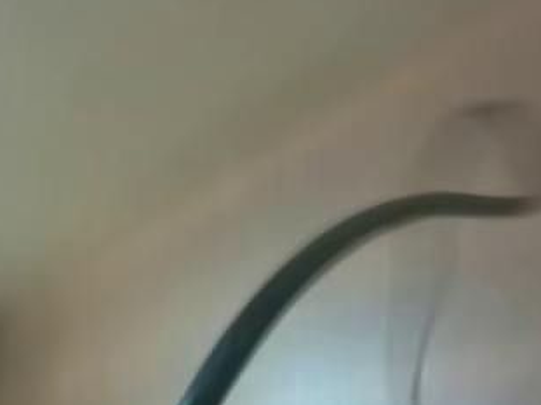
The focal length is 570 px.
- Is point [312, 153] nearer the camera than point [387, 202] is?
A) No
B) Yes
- A
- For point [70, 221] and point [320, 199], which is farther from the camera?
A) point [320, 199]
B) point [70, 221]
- B
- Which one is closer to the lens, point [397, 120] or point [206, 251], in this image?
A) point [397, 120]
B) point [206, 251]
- A
